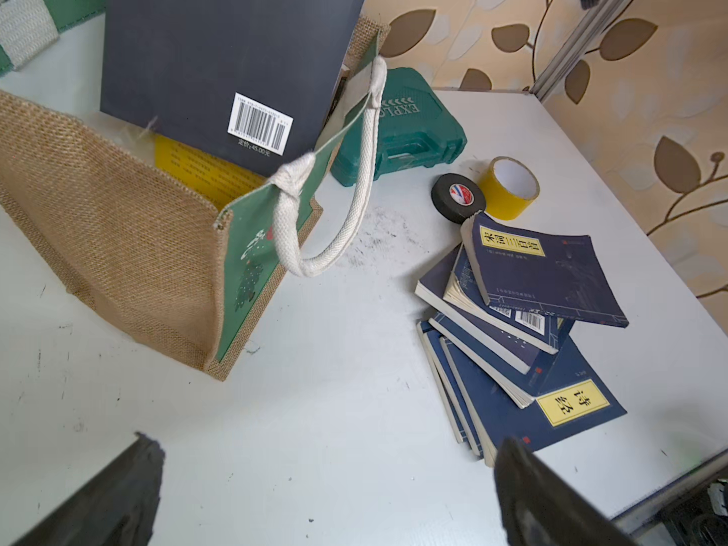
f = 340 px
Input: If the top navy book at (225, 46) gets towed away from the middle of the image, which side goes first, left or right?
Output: Left
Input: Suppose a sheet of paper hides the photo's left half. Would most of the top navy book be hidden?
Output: Yes
